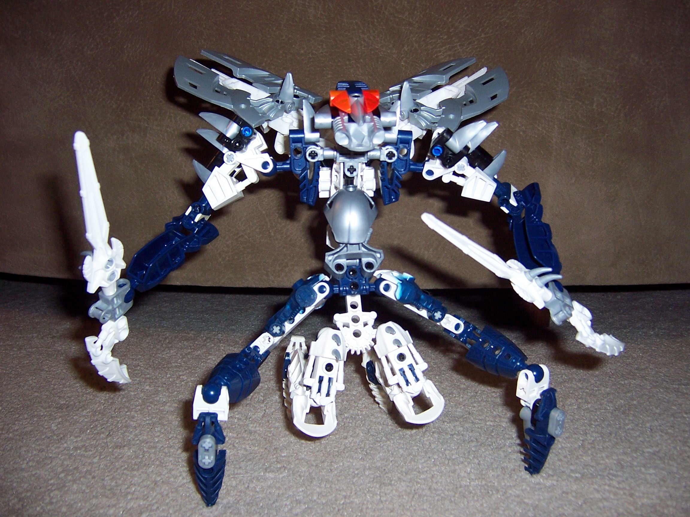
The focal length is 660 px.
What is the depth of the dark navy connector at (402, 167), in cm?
34.3
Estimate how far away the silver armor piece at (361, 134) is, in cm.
33.3
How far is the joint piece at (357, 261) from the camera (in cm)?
35.4
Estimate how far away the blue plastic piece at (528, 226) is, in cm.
34.5
